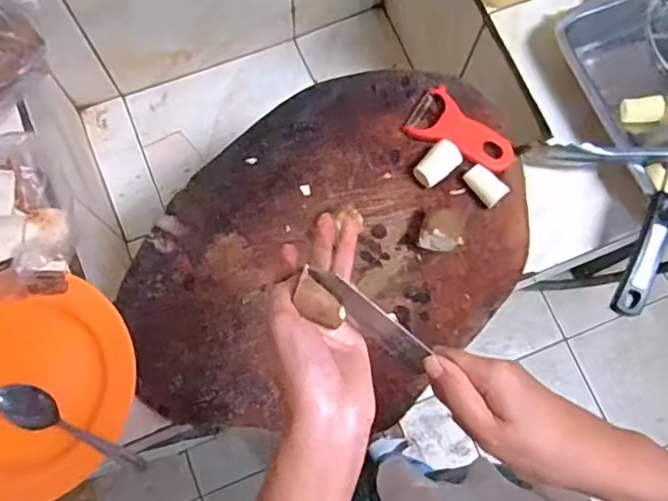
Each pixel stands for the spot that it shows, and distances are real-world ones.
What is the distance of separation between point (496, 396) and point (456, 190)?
0.301 metres

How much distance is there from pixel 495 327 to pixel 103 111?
3.131 ft

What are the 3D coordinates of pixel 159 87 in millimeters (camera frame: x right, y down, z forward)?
(-281, -262, 950)

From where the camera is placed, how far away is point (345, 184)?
0.609 metres

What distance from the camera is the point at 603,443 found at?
343mm

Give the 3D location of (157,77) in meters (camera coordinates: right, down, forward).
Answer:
(-0.282, -0.276, 0.945)

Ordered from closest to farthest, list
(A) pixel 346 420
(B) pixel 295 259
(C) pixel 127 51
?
(A) pixel 346 420 → (B) pixel 295 259 → (C) pixel 127 51

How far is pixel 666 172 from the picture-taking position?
1.991ft

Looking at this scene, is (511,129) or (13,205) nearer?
(13,205)

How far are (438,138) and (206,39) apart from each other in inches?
19.11

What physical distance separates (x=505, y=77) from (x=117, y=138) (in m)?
0.591

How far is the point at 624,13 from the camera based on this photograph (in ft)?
2.142

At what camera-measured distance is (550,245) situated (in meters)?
0.615

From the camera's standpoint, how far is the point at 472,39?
74.3 centimetres

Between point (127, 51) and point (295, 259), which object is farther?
point (127, 51)

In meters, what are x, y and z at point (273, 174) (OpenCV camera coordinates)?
(-0.062, -0.078, 0.610)

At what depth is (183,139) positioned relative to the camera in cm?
94.0

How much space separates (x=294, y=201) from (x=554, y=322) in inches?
37.75

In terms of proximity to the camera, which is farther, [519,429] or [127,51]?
[127,51]

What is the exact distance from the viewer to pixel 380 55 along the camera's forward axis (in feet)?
3.244

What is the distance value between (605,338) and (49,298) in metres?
1.200

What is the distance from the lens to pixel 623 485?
0.330 m

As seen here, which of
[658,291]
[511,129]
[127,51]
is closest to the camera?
[511,129]
